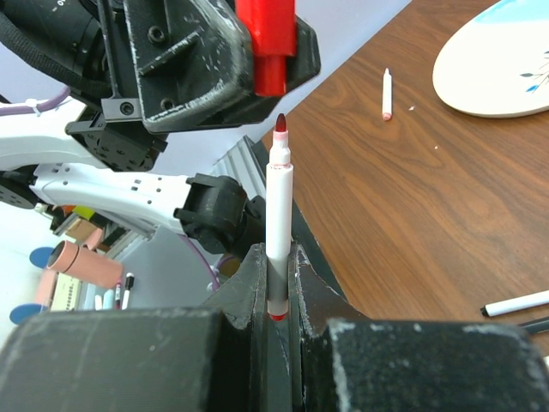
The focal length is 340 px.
sensor-to-surface at (80, 183) distance: 409 millimetres.
the surface at (242, 56) observed depth: 86 millimetres.
the surface at (394, 391) / the surface at (11, 127) distance: 409 millimetres.
